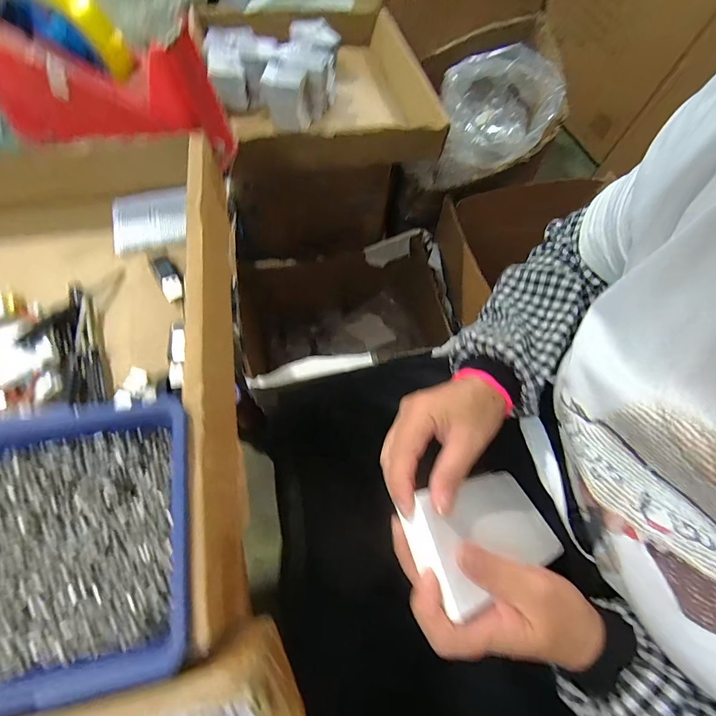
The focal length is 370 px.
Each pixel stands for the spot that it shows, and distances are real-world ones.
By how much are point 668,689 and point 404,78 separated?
89.1 cm

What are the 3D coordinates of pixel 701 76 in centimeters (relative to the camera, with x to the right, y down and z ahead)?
(104.0, -85.3, 111.3)

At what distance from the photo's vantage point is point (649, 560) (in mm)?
206

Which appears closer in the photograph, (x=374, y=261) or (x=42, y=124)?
(x=42, y=124)

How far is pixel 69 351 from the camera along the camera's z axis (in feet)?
0.855

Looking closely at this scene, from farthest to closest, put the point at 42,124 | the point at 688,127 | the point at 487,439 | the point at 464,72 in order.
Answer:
the point at 464,72 → the point at 42,124 → the point at 487,439 → the point at 688,127

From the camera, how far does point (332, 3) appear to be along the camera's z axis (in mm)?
997

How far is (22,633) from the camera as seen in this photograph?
169 mm

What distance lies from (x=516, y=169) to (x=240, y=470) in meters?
0.724

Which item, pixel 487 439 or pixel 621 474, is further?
pixel 487 439

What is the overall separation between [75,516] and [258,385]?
46.0cm

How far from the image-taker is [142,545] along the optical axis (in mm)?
190

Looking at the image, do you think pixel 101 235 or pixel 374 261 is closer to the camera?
pixel 101 235

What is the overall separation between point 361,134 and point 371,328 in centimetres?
43.8

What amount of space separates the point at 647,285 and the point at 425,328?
2.156ft

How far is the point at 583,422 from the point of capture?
0.775ft

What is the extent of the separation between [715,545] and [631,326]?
116mm

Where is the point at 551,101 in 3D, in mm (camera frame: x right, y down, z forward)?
(341, -453, 649)

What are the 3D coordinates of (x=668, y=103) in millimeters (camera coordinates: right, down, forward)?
(976, -799, 1157)

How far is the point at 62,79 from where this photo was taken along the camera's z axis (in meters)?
0.279

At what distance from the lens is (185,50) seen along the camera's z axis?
27.0 centimetres

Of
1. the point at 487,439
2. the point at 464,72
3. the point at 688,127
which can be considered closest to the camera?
the point at 688,127

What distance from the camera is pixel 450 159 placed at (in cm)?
71.7
